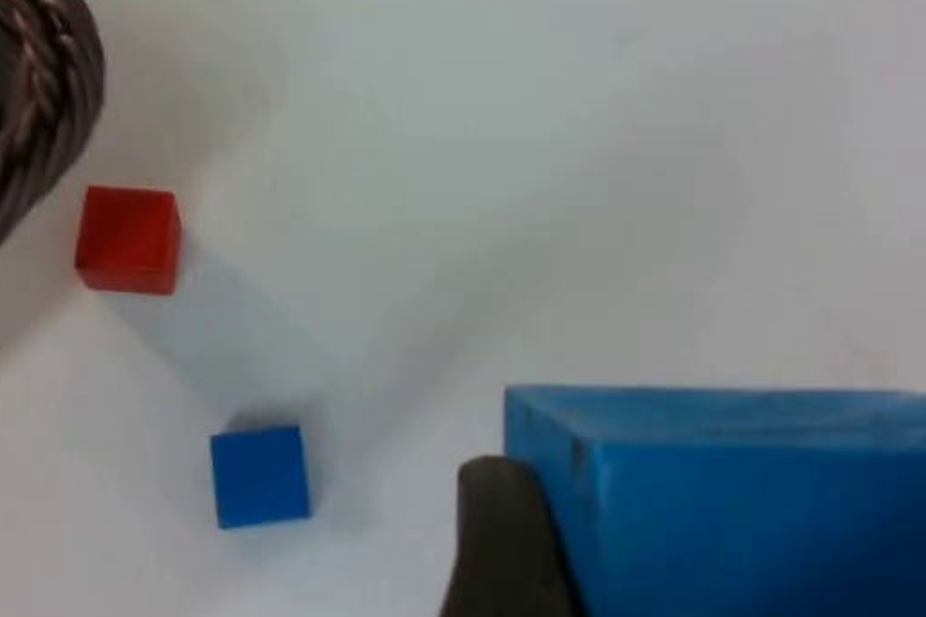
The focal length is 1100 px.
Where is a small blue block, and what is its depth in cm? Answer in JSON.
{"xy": [259, 466], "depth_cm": 34.0}
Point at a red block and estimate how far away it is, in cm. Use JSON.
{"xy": [129, 228], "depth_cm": 36.5}
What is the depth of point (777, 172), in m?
0.415
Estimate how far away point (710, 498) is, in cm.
8.8
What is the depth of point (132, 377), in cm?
37.5
